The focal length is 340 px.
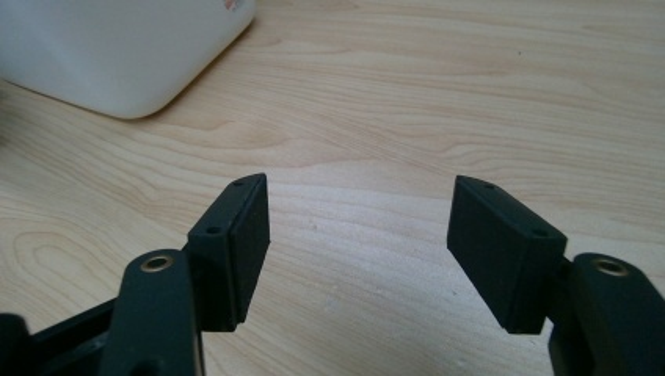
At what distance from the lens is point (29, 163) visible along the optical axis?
0.251m

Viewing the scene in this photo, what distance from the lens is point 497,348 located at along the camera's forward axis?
5.32 inches

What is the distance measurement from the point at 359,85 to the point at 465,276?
0.485 feet

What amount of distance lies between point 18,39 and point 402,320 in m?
0.284

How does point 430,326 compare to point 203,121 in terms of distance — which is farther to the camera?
point 203,121

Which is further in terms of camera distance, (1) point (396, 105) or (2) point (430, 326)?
(1) point (396, 105)

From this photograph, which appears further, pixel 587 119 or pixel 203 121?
pixel 203 121

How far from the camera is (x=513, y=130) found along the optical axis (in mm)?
196

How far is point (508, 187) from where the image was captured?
0.578ft

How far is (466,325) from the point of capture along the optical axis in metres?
0.142

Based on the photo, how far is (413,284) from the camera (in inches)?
6.12

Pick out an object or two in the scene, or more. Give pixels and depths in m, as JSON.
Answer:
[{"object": "bin", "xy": [126, 54], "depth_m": 0.213}]

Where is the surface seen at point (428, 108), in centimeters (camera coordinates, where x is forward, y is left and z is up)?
(21.7, -6.2, 5.0)

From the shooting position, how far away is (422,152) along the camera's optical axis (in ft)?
0.648

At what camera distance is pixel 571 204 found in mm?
165

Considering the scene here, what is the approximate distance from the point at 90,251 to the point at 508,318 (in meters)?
0.216

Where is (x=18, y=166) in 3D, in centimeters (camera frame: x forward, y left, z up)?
(25.1, 23.2, 1.5)

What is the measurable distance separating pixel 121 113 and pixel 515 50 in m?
0.281
